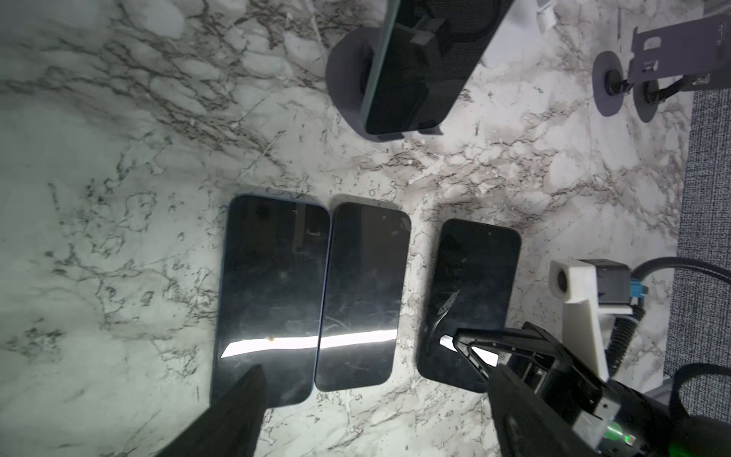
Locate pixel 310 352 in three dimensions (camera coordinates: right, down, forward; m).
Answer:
(-0.051, 0.087, 0.201)

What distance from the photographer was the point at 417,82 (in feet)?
0.50

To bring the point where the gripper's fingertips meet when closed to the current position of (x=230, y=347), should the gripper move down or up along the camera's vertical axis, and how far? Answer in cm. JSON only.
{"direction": "down", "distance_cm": 2.2}

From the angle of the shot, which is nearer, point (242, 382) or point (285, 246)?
point (242, 382)

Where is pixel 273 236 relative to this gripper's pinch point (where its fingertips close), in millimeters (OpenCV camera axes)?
(-73, -49, 88)

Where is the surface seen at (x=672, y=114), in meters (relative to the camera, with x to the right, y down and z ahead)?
(0.532, -0.203, 0.458)

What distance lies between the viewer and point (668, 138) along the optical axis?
0.46 meters

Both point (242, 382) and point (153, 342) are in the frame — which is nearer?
point (242, 382)

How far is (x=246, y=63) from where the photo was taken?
0.18 metres

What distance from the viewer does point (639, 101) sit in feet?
1.33

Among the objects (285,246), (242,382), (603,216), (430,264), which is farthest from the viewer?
(603,216)

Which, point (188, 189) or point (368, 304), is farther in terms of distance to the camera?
point (368, 304)

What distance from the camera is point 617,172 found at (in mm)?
392

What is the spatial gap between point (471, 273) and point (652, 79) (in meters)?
0.32

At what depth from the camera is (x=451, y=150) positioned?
0.26 m

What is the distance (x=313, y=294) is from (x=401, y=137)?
0.14 m

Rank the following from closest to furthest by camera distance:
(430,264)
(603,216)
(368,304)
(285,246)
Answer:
(285,246)
(368,304)
(430,264)
(603,216)

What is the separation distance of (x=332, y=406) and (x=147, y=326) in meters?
0.15

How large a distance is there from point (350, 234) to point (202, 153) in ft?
0.38

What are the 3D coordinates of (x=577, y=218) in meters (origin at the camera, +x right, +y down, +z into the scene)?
(0.278, -0.021, 0.354)

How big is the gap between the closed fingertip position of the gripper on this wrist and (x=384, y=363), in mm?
148

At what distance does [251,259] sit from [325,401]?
5.15 inches

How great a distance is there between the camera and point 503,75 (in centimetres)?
28.1

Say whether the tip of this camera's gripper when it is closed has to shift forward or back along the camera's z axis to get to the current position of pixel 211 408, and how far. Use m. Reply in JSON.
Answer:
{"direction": "back", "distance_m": 0.023}

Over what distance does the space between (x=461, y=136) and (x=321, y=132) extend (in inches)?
5.68

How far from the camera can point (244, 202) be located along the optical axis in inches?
6.79

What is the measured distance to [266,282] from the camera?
182 mm
